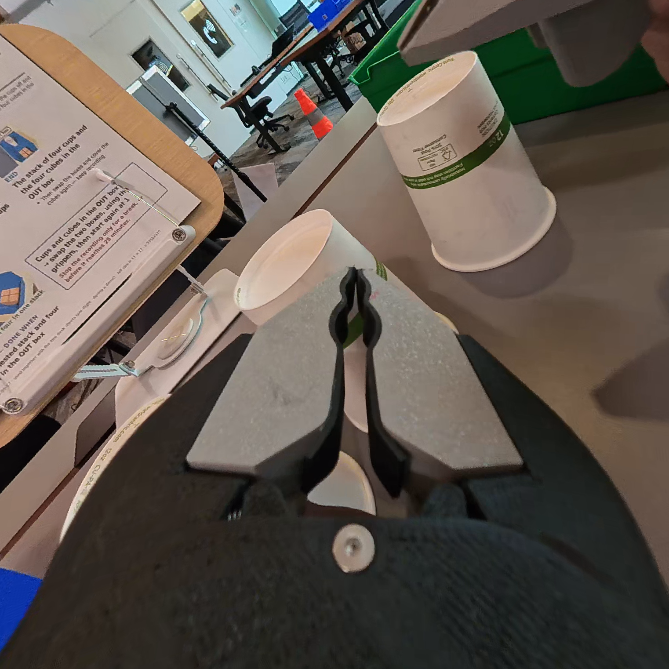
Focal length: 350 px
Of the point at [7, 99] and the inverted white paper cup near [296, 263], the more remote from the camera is the point at [7, 99].
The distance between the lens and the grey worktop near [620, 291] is 168 millimetres.
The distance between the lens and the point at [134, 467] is 69 millimetres.
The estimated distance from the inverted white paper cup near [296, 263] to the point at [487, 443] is 111 millimetres.
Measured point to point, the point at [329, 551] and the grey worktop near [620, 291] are 193 millimetres apart.
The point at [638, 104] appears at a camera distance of 222 millimetres.
